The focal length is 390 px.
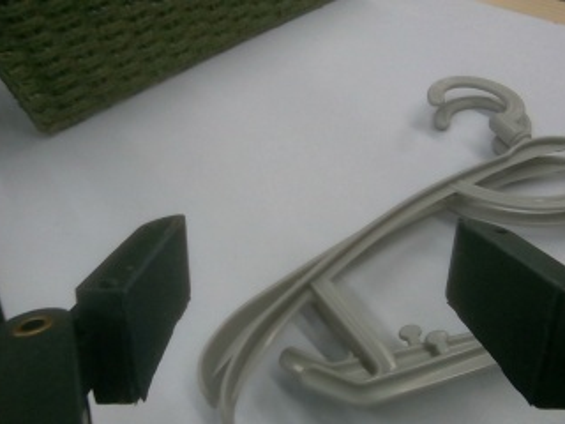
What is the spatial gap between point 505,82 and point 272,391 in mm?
295

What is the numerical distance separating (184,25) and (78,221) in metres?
0.21

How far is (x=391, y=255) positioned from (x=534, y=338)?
0.491 feet

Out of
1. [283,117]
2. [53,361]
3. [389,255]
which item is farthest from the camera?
[283,117]

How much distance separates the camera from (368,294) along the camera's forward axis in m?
0.21

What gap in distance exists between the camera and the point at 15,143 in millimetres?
332

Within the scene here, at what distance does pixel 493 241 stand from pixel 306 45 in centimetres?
35.0

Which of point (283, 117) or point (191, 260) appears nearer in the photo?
point (191, 260)

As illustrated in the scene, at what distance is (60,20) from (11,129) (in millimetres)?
118

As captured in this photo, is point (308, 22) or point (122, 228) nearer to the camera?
point (122, 228)

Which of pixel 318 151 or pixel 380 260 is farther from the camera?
pixel 318 151

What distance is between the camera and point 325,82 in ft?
1.11

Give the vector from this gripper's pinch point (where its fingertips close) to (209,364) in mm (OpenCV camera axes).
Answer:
(-43, 63, 62)

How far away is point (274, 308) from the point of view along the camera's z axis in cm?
19.2

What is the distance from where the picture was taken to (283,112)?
0.32m

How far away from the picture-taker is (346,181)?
0.26 m

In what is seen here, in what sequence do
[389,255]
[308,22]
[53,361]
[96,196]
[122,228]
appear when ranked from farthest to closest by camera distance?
[308,22] > [96,196] > [122,228] > [389,255] > [53,361]

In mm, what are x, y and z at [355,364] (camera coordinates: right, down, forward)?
(33, 68, 170)

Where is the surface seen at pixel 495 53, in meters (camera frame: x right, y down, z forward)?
(0.189, -0.140, 0.337)

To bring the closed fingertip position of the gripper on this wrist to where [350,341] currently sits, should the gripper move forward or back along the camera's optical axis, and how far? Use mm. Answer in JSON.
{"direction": "forward", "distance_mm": 66}

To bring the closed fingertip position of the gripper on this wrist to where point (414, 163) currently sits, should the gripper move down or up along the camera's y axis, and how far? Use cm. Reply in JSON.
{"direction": "up", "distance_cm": 4.0}

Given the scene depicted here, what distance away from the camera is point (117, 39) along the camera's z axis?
32.4cm

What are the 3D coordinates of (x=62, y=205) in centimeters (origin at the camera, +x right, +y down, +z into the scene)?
(-16.0, -0.4, 27.8)

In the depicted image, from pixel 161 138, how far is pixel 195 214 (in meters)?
0.09

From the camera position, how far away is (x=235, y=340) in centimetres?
18.4

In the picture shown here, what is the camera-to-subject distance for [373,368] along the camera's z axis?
6.58 inches

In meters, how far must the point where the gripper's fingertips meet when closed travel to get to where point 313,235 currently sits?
0.12
